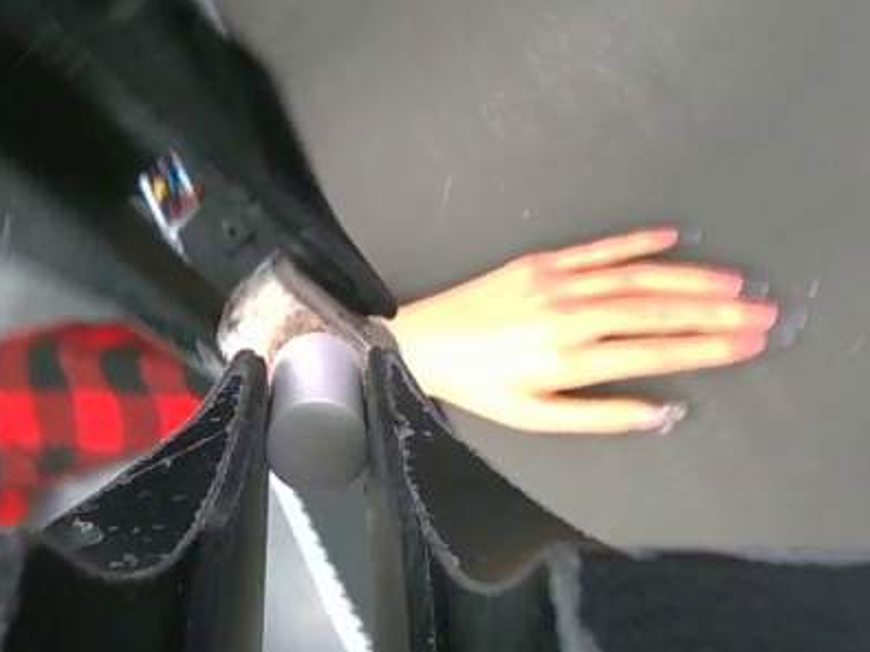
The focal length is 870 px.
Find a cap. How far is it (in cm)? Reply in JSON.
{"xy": [313, 406], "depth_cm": 12.4}
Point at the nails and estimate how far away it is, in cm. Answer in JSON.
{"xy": [789, 318], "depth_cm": 38.0}
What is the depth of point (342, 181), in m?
0.534
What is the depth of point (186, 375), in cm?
52.3
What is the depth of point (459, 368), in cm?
43.7
